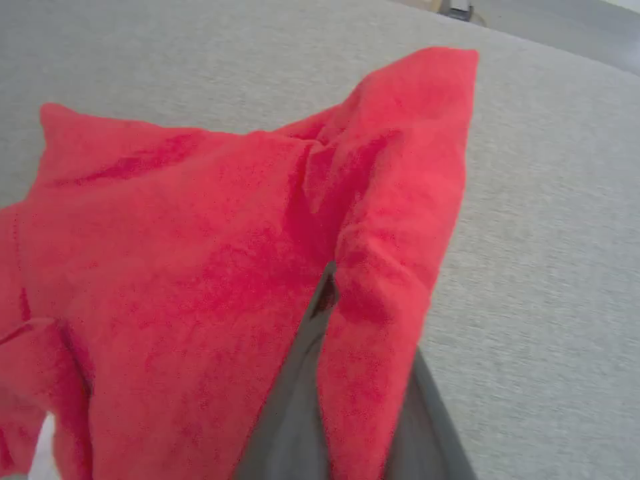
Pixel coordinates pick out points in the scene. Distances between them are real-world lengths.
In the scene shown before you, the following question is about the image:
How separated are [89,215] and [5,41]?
16.3 cm

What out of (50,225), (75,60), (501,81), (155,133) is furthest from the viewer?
(501,81)

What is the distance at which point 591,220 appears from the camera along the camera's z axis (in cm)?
20.3

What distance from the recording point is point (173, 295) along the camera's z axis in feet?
0.451

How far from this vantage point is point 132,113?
0.197 metres

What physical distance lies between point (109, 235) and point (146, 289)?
1.34 inches

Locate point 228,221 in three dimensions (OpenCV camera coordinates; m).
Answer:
(-0.040, -0.008, 0.151)

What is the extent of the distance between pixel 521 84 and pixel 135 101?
0.890 ft

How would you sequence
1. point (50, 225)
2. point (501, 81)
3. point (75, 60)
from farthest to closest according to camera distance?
1. point (501, 81)
2. point (75, 60)
3. point (50, 225)

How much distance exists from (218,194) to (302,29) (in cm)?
16.0

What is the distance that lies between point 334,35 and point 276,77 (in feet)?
0.205

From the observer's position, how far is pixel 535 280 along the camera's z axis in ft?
0.607

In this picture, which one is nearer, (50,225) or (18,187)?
(50,225)

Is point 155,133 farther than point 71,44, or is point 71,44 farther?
point 71,44

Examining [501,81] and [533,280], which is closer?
[533,280]

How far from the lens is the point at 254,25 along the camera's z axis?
0.234m

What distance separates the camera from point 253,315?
0.136m

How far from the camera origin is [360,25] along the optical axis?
247 mm

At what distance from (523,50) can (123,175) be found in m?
0.309

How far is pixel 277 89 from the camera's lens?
21.4cm

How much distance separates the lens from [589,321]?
0.594 feet

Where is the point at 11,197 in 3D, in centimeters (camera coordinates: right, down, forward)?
(-16.0, -2.2, 17.6)

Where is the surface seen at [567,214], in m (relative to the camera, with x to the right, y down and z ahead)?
(0.162, -0.017, 0.203)
